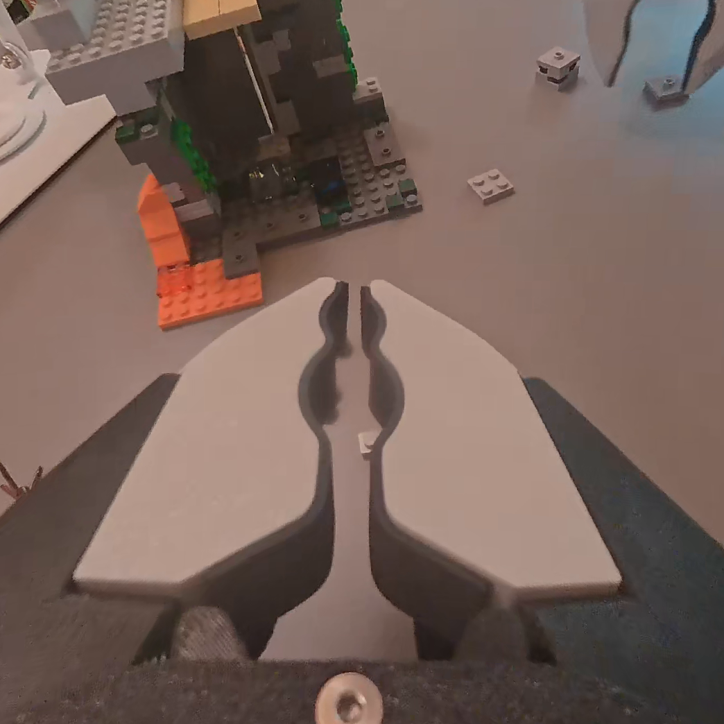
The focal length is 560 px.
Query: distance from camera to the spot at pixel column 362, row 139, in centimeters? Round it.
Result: 29 cm
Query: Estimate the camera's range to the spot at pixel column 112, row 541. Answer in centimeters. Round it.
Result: 7 cm
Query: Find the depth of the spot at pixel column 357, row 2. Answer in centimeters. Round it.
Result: 39 cm
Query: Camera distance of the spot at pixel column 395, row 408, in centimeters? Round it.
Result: 9 cm
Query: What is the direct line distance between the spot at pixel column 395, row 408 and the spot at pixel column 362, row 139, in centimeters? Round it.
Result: 24 cm
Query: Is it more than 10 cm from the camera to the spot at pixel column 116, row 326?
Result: Yes
